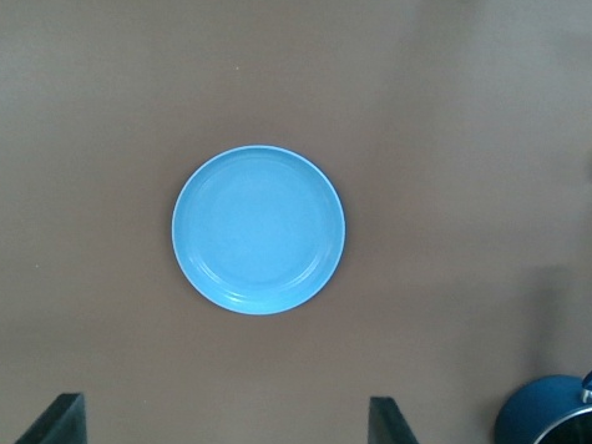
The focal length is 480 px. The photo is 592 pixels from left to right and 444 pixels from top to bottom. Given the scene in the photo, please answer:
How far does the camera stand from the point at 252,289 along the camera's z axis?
588 millimetres

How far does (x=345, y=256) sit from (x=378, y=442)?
1.520 feet

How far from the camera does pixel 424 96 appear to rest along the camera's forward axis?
56.7 cm

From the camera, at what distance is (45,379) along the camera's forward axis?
599 millimetres

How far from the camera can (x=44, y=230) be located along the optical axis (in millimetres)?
563

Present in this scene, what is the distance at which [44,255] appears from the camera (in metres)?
0.569

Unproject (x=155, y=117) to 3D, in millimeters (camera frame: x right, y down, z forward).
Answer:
(-163, -120, 549)

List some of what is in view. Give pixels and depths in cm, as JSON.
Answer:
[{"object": "blue plate", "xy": [258, 228], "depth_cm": 57.6}]

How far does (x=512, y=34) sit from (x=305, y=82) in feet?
0.784

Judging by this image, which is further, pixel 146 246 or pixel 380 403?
pixel 146 246

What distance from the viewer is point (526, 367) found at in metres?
0.641

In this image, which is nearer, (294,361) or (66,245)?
(66,245)

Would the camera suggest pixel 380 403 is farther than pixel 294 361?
No

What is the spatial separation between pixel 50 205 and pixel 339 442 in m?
0.481

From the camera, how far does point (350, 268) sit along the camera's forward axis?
0.600 meters

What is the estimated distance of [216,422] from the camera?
2.056 feet

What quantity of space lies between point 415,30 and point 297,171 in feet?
0.673

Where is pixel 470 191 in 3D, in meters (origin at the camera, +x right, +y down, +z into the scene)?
(0.208, -0.036, 0.592)
